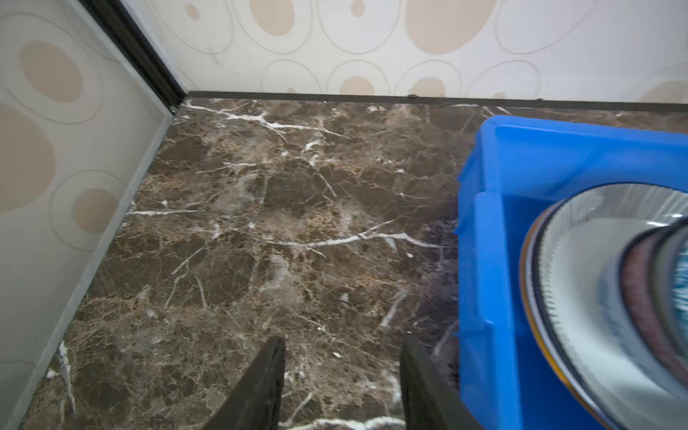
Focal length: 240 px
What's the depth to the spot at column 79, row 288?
Its depth is about 29 cm.
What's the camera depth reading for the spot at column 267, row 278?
27 cm from the camera.
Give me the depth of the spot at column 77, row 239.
The camera is 31 cm from the spot at column 77, row 239.
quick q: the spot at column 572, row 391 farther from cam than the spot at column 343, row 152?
no
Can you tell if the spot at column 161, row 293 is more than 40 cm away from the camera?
no
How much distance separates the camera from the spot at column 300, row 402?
Roughly 22 cm.
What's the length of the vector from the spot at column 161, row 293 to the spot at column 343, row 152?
About 27 cm, straight-line.
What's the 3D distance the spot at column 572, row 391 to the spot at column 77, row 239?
About 53 cm.
